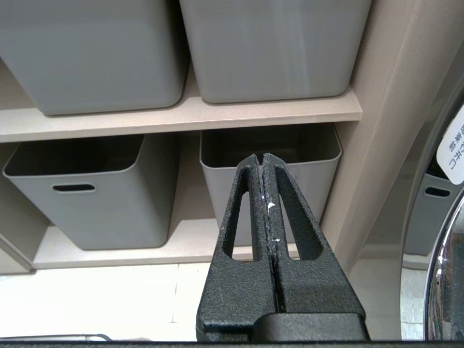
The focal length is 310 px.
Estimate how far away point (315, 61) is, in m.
0.42
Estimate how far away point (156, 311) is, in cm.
71.9
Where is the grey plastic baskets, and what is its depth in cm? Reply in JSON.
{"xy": [94, 193], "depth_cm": 59.7}
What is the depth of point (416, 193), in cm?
31.9
